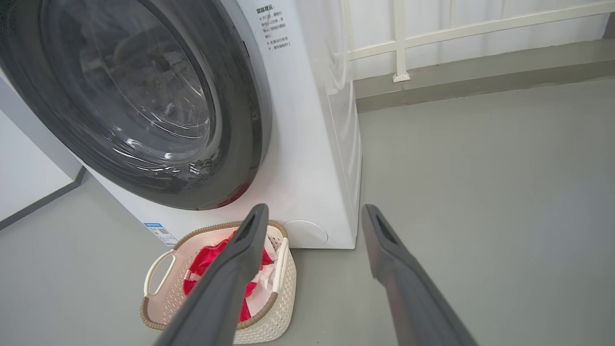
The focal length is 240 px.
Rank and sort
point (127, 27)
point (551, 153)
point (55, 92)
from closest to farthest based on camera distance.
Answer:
point (127, 27) < point (55, 92) < point (551, 153)

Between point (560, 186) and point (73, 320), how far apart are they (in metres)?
1.32

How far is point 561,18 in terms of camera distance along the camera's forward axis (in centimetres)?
82.4

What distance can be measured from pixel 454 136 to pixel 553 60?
1.780 feet

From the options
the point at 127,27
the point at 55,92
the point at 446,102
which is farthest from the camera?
the point at 446,102

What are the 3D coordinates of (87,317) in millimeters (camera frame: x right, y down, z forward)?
(-616, 410, 624)

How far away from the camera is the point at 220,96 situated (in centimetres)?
31.4

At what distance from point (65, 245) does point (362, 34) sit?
156.2cm

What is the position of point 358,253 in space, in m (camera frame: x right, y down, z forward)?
(0.120, 0.190, 0.547)

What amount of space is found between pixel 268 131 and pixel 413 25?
980 millimetres

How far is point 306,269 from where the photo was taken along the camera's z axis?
55.2 cm

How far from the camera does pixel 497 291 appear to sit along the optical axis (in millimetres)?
410

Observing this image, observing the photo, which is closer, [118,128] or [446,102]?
[118,128]

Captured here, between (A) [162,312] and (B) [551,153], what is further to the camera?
(B) [551,153]

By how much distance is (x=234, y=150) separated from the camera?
36.6 cm

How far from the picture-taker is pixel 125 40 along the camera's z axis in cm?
35.2

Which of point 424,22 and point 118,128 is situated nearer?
point 118,128

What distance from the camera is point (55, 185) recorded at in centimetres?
121.4

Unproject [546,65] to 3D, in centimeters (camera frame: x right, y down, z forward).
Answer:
(88.3, -39.0, 82.9)

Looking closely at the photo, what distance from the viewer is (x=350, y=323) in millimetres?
439

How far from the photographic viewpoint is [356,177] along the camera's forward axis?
2.016ft

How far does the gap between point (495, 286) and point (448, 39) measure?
3.139ft

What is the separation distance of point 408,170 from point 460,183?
14.2cm
